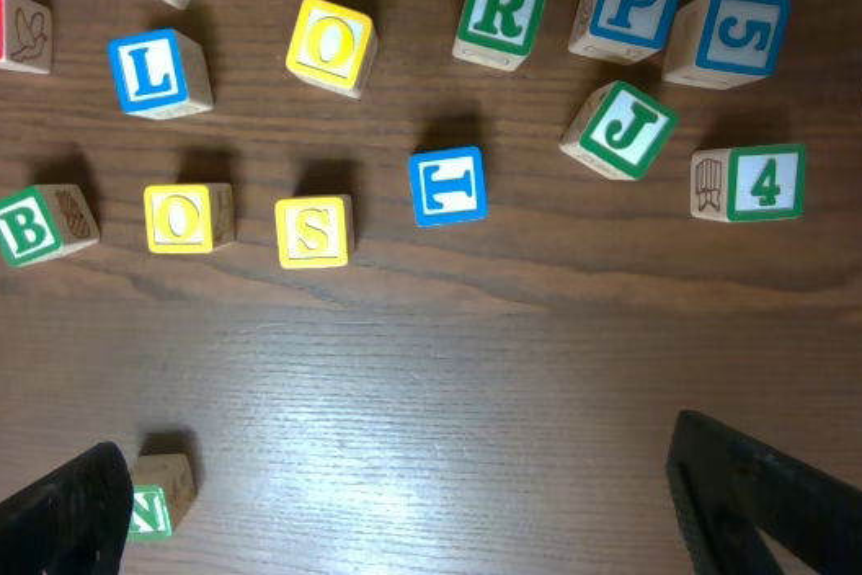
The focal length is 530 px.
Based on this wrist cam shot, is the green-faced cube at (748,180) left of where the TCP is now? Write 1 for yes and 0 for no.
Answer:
0
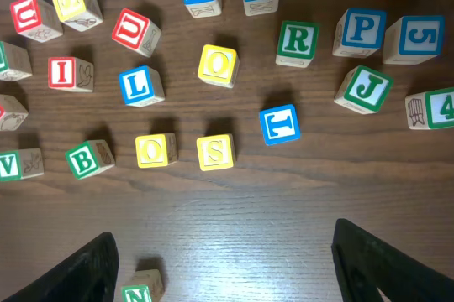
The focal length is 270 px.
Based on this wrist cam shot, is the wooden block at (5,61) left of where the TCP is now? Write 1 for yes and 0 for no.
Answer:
1
